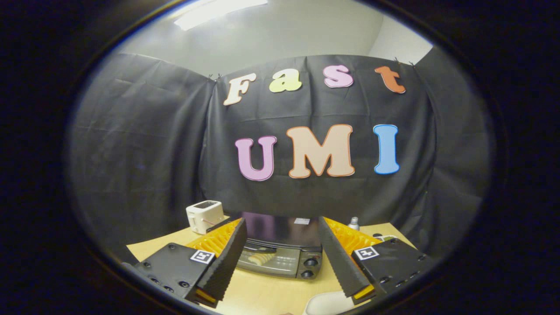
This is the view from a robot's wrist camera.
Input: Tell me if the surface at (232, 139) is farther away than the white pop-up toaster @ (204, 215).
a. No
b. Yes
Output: b
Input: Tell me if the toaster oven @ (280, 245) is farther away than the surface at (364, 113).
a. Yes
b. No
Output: b
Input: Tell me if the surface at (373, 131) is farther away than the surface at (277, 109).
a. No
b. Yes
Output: a
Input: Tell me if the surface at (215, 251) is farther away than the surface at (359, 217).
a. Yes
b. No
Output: b
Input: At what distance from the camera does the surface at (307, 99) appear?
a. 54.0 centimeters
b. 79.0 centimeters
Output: b
